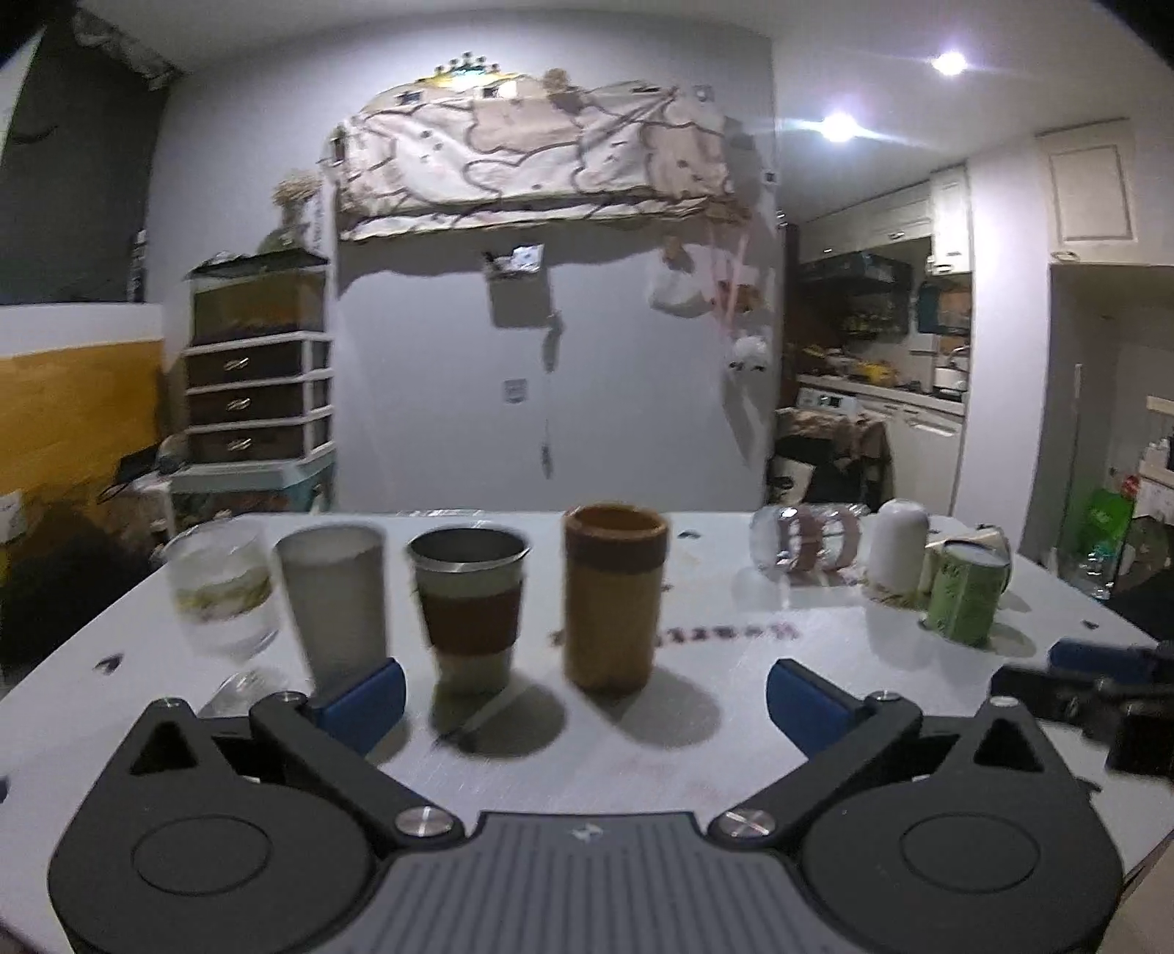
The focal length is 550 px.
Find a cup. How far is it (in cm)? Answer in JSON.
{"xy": [617, 544], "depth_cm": 32.6}
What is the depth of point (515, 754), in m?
0.302
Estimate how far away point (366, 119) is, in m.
0.964
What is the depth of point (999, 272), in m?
1.385
